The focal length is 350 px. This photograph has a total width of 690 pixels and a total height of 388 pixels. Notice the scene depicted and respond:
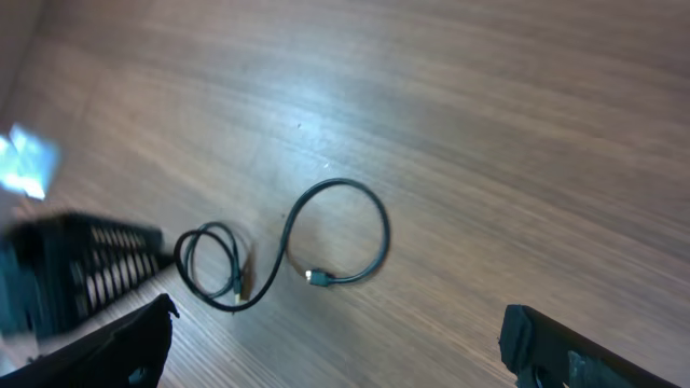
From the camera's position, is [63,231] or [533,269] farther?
[533,269]

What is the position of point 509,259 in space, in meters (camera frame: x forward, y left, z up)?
(0.303, -0.146, -0.058)

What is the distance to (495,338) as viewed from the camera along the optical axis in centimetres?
29.9

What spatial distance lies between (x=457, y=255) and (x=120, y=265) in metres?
0.270

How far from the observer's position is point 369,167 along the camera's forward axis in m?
0.365

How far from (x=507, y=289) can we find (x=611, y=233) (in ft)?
0.302

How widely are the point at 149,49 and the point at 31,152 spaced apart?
1.218 ft

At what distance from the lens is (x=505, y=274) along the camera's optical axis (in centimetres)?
30.2

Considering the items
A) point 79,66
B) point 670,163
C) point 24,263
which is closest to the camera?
point 24,263

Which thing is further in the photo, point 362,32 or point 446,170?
point 362,32

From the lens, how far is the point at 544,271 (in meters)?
0.291

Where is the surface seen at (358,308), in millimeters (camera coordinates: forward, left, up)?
(349, -17, -116)

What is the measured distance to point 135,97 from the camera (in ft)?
1.740

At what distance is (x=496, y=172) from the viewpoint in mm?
316

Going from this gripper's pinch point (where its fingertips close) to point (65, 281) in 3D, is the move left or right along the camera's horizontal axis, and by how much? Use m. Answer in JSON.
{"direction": "left", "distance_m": 0.167}

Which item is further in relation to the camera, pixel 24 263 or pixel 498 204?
pixel 498 204

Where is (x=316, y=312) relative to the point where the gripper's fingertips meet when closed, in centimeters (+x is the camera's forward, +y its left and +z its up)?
(27.2, 2.6, -9.0)

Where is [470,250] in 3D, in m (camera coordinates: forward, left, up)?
(0.316, -0.117, -0.052)

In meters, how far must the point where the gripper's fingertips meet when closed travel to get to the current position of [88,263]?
0.204

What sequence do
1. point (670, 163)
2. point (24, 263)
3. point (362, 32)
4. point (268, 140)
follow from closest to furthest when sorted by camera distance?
point (24, 263), point (670, 163), point (362, 32), point (268, 140)

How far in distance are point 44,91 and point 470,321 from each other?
793 millimetres

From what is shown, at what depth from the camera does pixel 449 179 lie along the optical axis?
1.090 ft

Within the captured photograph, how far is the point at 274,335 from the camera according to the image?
0.382 metres

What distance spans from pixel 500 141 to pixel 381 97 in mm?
128

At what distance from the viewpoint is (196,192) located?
45.4 cm

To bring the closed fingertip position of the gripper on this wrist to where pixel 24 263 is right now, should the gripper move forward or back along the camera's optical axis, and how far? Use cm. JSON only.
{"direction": "forward", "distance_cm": 11.2}

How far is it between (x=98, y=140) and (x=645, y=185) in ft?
2.260
